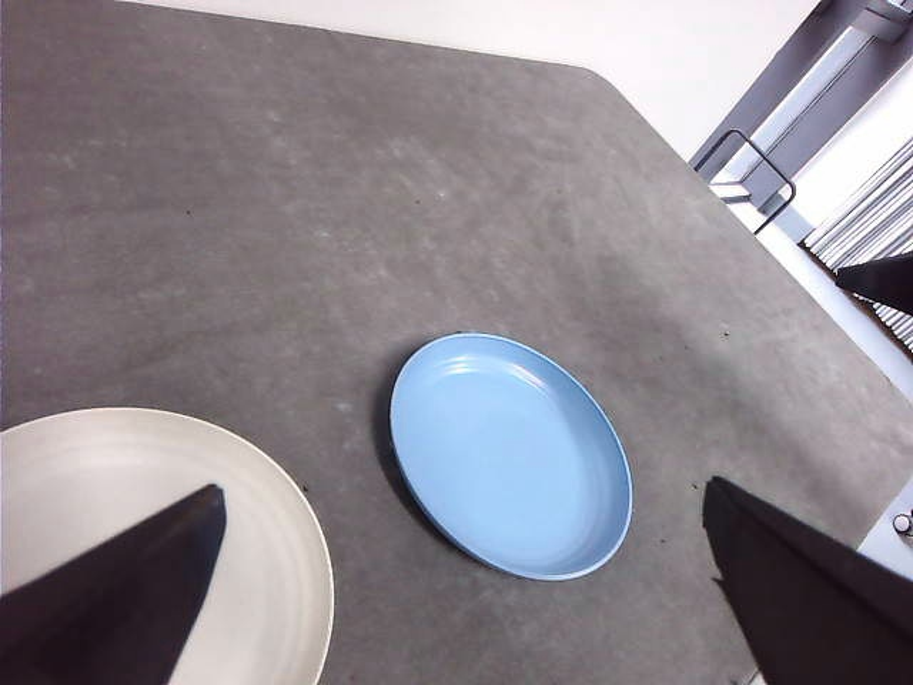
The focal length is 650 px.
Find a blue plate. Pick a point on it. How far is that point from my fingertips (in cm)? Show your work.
Where the fingertips would meet: pixel (472, 498), depth ≈ 12.3 cm
Blue plate: pixel (509, 454), depth ≈ 48.6 cm
Forward = object depth - fingertip depth = 48.6 - 12.3 = 36.3 cm
Right of the fingertips ≈ 3.1 cm
Down from the fingertips ≈ 5.4 cm
Total distance = √(forward² + right² + down²) = √(36.3² + 3.1² + 5.4²) = 36.8 cm
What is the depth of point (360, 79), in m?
0.75
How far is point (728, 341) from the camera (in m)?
0.76
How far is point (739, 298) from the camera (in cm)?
84.7
